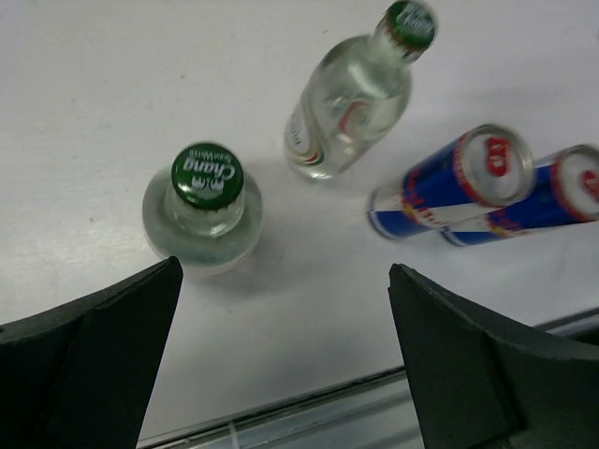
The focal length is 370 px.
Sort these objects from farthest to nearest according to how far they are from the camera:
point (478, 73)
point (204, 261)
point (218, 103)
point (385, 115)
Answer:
point (478, 73), point (218, 103), point (385, 115), point (204, 261)

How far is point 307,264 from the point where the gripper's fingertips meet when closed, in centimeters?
16.4

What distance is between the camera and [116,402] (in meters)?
0.099

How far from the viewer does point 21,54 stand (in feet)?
0.936

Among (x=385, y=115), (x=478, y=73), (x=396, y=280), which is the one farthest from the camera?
(x=478, y=73)

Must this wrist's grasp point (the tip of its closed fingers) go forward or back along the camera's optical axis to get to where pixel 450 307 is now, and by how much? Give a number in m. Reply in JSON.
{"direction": "back", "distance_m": 0.053}

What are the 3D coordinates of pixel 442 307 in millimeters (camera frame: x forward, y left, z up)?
(97, -38, -21)

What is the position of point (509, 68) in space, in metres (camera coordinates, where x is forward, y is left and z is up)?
(0.422, -0.247, 0.185)

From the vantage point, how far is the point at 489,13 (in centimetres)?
43.2

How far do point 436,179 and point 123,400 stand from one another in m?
0.208

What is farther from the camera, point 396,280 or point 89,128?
point 89,128

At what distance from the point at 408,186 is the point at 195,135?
0.588 ft

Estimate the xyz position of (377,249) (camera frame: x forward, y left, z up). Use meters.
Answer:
(0.332, -0.072, -0.020)

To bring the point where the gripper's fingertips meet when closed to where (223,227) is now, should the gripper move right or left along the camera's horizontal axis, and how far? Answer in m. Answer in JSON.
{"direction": "left", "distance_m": 0.027}

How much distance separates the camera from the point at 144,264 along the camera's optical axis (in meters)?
0.279

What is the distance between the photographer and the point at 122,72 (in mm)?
303

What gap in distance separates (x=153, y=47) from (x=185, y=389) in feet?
0.929

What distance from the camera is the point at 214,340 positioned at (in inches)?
11.08

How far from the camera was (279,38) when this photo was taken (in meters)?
0.349

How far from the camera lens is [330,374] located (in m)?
0.300

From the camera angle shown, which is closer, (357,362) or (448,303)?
(448,303)

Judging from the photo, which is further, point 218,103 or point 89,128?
point 218,103

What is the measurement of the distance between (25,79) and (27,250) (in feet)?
0.441

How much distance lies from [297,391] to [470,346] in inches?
9.34

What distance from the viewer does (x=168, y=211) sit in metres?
0.159

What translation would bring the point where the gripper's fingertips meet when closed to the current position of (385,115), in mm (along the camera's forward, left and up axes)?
(73, -59, 86)

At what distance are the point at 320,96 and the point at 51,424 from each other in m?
0.204
